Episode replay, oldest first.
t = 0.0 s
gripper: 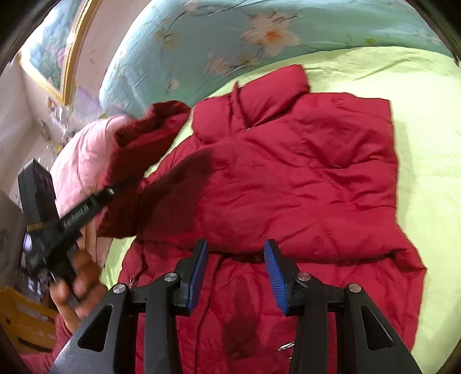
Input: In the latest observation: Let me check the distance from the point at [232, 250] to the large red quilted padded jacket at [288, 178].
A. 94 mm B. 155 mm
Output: A
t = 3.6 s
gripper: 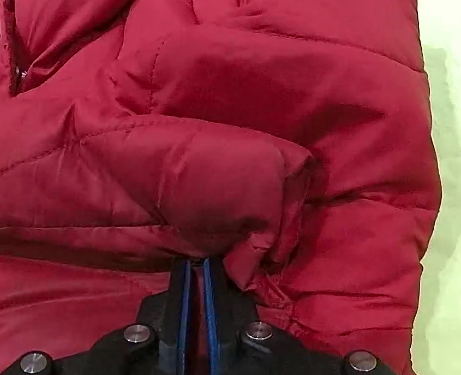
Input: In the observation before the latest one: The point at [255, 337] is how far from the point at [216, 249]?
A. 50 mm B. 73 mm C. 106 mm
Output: C
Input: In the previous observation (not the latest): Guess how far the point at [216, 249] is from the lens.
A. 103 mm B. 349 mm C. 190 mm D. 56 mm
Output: C
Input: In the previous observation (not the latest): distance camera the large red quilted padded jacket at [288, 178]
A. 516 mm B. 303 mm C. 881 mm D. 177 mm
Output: D
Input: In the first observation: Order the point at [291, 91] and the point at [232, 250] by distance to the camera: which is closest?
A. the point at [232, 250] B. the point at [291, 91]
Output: A
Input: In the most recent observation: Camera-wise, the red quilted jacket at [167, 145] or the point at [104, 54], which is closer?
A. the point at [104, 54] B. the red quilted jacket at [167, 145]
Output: B
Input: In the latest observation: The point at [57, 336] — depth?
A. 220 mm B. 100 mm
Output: B
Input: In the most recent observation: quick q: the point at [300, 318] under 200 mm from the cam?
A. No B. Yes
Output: B
